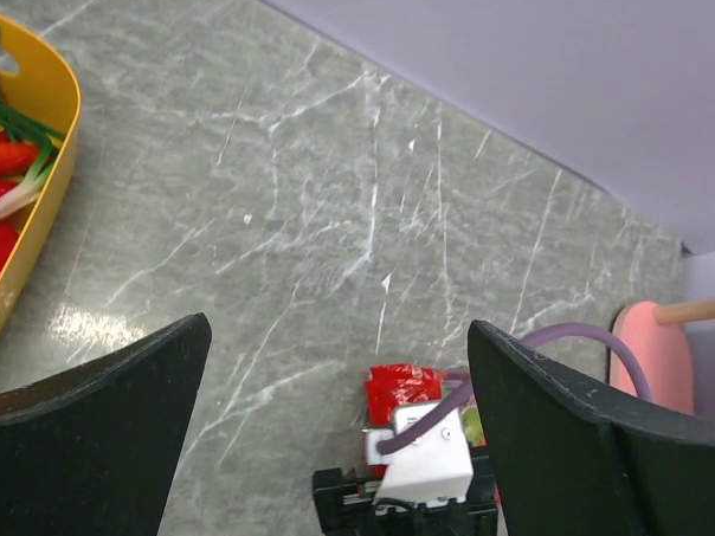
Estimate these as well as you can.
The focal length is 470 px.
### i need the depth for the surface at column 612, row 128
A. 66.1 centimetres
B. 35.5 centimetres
A

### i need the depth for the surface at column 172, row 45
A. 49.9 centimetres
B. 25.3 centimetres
A

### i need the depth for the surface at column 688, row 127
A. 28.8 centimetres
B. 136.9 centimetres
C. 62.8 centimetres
C

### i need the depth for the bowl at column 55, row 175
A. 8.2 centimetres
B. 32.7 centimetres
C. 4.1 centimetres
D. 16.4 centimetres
B

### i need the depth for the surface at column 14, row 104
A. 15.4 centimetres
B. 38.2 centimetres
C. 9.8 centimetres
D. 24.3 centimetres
B

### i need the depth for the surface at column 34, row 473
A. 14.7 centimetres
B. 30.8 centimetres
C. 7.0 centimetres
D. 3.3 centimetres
C

